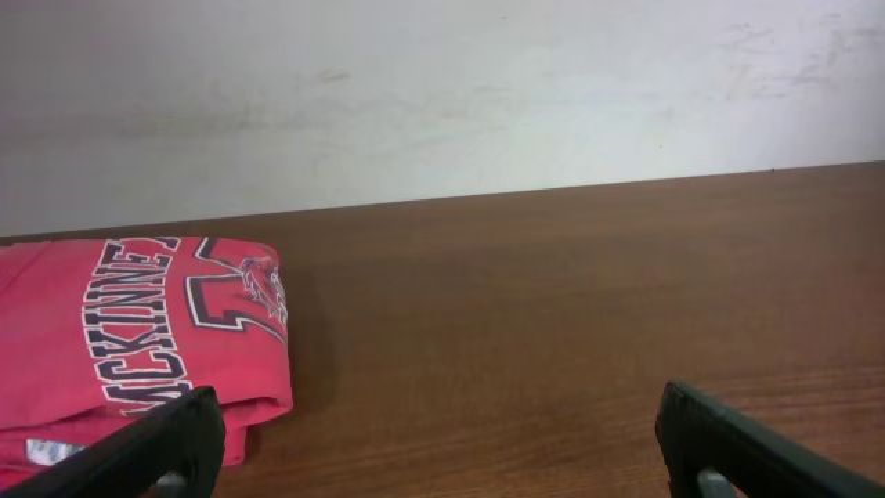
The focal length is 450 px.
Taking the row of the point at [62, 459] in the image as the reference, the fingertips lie above it.
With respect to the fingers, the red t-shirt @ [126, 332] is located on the left.
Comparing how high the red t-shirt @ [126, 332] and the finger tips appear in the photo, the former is higher.
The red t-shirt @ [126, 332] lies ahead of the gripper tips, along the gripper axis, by 15.0cm.
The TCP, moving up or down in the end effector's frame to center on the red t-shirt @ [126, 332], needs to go 9.3cm down.
